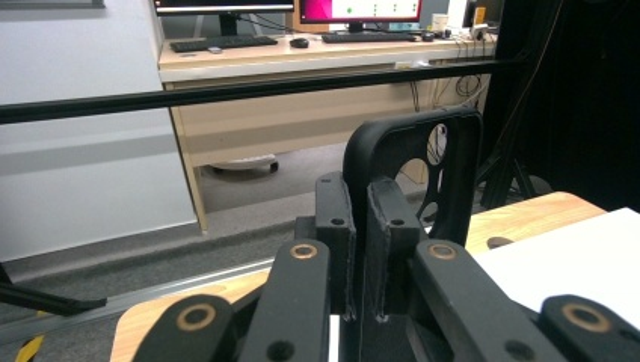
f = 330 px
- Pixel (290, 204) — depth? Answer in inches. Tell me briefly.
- About 66.5 inches from the camera.
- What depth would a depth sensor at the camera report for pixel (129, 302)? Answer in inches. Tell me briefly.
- 46.6 inches.
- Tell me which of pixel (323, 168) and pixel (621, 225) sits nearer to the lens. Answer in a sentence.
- I'd say pixel (621, 225).
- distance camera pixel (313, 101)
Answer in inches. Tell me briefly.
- Around 55.4 inches.
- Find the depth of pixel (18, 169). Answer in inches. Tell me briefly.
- About 43.4 inches from the camera.
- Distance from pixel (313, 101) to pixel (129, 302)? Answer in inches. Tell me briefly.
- About 41.4 inches apart.
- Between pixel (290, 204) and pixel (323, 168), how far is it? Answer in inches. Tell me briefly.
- approx 16.2 inches
